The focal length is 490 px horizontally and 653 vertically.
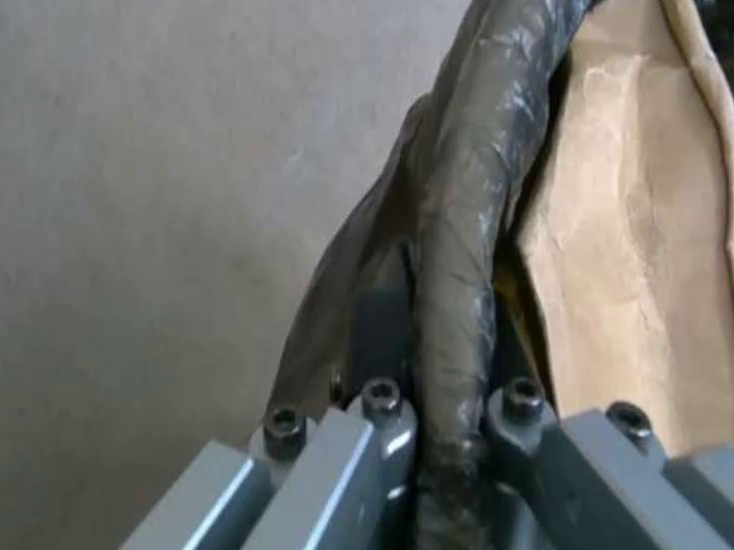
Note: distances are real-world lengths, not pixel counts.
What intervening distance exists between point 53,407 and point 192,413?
0.098 meters

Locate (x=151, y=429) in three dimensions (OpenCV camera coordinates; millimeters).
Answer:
(-169, 91, 381)

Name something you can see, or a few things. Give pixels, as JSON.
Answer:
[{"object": "dark bag liner", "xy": [466, 221]}]

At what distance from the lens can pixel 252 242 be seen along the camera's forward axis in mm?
465

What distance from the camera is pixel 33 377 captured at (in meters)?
0.357

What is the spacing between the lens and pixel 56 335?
37.0 cm

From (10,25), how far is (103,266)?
181mm

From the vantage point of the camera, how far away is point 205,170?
463 mm

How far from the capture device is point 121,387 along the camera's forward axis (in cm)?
38.0

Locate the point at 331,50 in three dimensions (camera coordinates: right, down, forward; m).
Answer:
(-0.042, -0.202, 0.586)

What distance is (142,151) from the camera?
441 millimetres

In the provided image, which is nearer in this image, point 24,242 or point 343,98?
point 24,242

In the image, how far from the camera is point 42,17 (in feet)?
1.424

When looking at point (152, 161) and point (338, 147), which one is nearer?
point (152, 161)

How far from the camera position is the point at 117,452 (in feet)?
1.207

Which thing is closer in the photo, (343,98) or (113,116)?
(113,116)

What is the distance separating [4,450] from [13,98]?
216 millimetres

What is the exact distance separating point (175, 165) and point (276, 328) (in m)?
0.147
